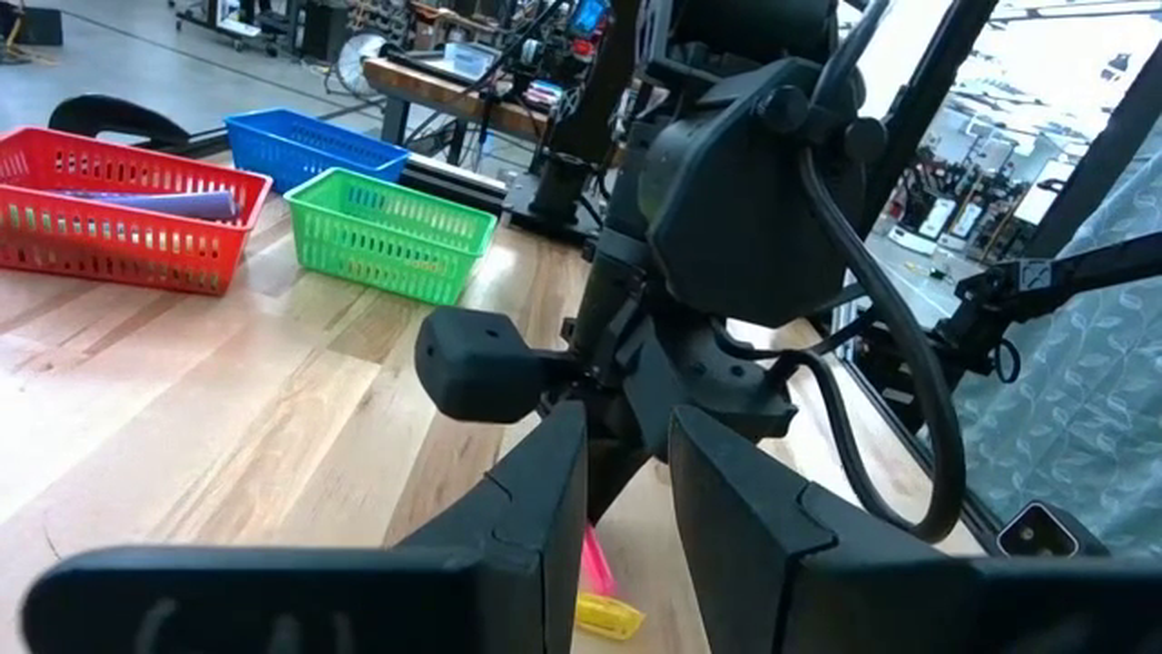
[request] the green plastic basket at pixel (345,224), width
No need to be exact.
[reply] Best guess: 14 cm.
